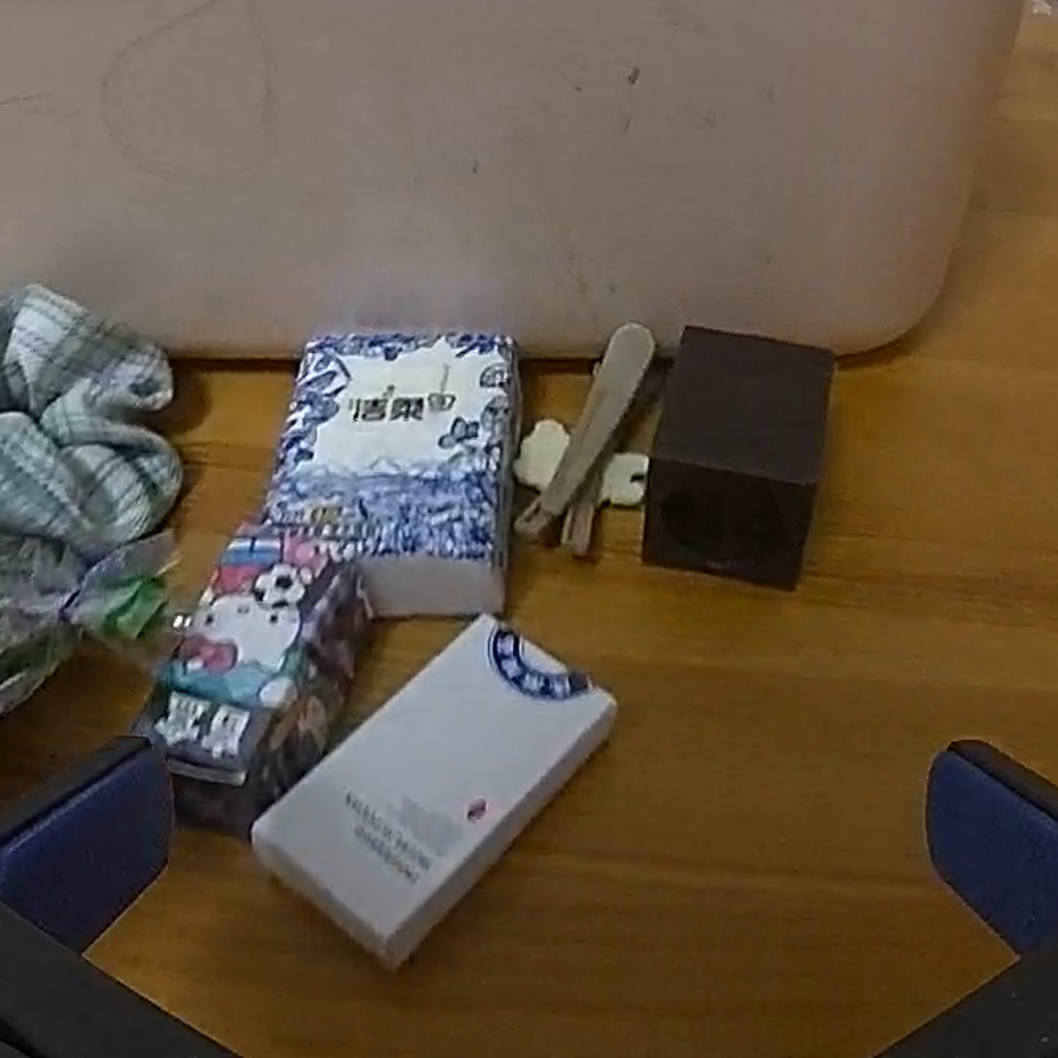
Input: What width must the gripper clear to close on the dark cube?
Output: Around 3.2 cm across.
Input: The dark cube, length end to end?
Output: It measures roughly 4.9 cm.
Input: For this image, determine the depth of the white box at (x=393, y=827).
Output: Roughly 18.5 cm.
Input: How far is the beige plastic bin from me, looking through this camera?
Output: Its depth is about 20.3 cm.
